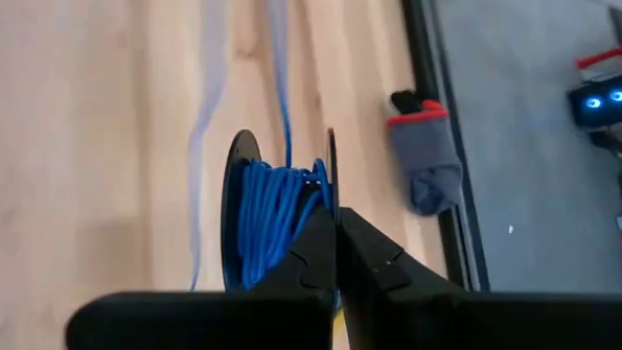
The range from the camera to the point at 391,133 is 15 inches.
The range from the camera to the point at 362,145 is 14 inches.
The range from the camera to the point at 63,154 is 9 inches.
